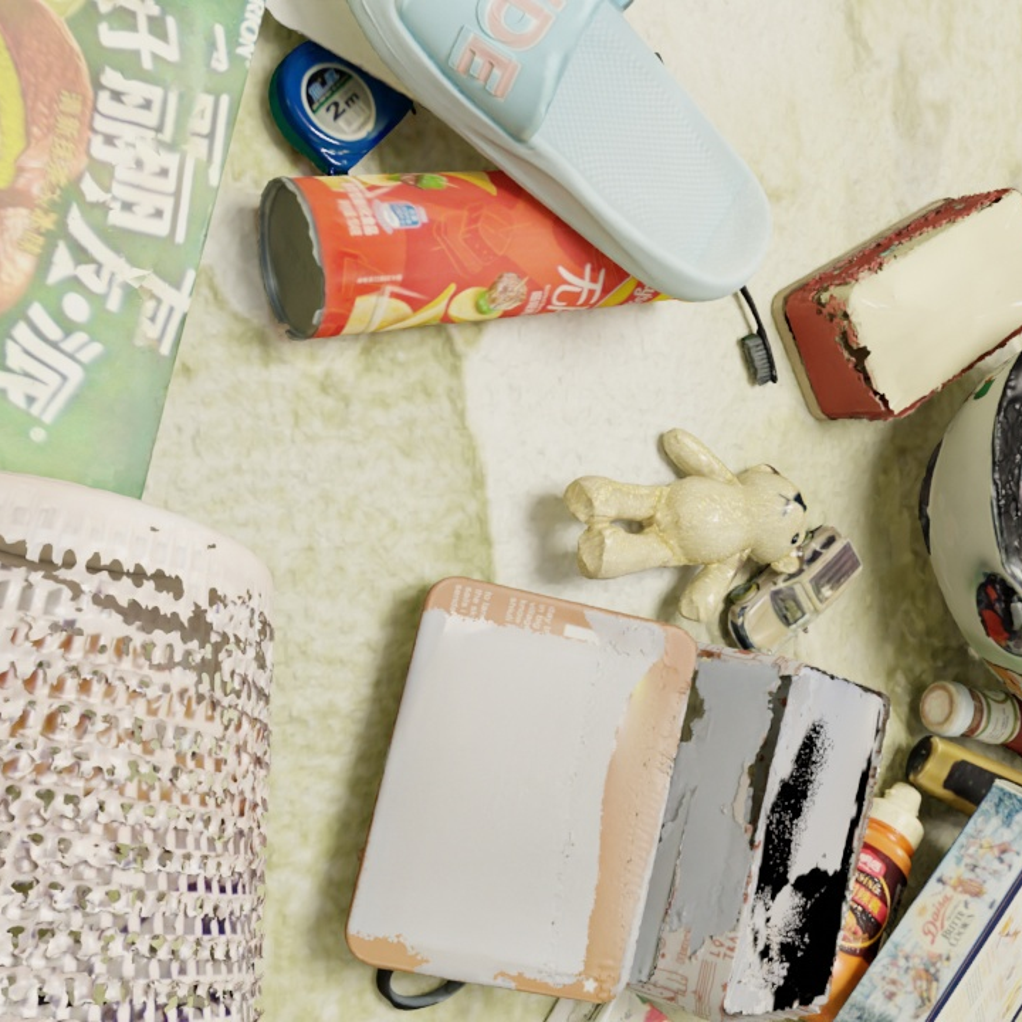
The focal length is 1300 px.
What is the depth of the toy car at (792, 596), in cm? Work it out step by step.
Edge pixels: (732, 638), (852, 544)
Actual span across the view ≈ 8.7 cm
Span in pixels = √((852 - 732)² + (638 - 544)²) = 152 px
Distance from the camera = focal length · actual span / span in pixels = 1300 · 8.7 / 152 = 74.4 cm
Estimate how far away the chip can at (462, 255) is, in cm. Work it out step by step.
Edge pixels: (278, 321), (651, 288)
Actual span across the view ≈ 17.5 cm
Span in pixels = √((651 - 278)² + (321 - 288)²) = 374 px
Distance from the camera = focal length · actual span / span in pixels = 1300 · 17.5 / 374 = 60.8 cm
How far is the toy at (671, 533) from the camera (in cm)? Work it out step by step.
Edge pixels: (575, 479), (796, 570)
Actual span across the view ≈ 12.4 cm
Span in pixels = √((796 - 575)² + (570 - 479)²) = 239 px
Distance from the camera = focal length · actual span / span in pixels = 1300 · 12.4 / 239 = 67.4 cm
